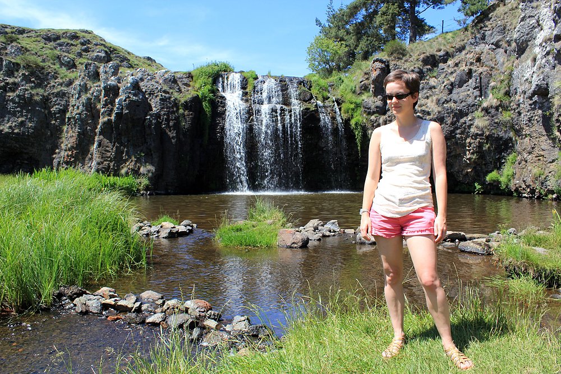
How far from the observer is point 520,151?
20688 millimetres

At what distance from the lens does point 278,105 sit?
86.7ft

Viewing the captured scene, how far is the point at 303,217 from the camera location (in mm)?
13594

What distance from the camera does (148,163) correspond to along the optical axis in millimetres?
25203

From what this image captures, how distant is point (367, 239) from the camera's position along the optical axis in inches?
130

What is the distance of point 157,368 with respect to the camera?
3.22m

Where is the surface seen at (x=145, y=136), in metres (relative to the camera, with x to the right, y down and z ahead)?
(-7.96, -2.98, 25.28)

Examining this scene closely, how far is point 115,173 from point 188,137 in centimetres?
477

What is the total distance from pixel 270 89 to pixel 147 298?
76.6 feet

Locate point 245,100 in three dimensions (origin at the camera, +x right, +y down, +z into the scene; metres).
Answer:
(-2.23, -5.50, 27.28)

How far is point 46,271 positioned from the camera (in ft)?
17.8

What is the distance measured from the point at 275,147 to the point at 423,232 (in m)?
23.5

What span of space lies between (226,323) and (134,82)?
2273cm

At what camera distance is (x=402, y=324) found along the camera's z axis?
3289 millimetres

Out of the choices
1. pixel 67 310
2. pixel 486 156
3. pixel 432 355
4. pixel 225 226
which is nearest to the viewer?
pixel 432 355

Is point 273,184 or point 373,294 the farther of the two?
point 273,184

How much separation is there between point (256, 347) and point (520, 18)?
77.6 ft

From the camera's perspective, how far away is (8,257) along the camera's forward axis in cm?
518

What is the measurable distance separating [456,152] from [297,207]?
483 inches

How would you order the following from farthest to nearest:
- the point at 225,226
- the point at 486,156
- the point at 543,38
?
the point at 486,156 → the point at 543,38 → the point at 225,226

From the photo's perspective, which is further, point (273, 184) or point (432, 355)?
point (273, 184)

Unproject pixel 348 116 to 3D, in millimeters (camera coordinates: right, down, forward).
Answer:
(4311, -4507, 27328)
